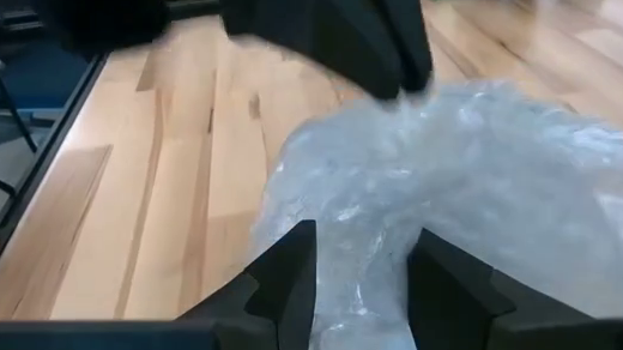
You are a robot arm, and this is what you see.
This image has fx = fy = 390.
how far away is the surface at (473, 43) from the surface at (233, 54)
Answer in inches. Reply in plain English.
The distance of the surface at (233, 54) from the surface at (473, 43) is about 11 in.
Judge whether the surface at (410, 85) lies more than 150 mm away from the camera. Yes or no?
no
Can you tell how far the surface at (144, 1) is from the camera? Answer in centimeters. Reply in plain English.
From the lens, the surface at (144, 1) is about 14 cm away.
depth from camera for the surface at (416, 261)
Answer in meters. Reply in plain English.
In this image, the depth of the surface at (416, 261) is roughly 0.09 m.
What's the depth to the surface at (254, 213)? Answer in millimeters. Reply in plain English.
In this image, the depth of the surface at (254, 213) is roughly 271 mm.
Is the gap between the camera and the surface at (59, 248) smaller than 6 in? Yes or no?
no
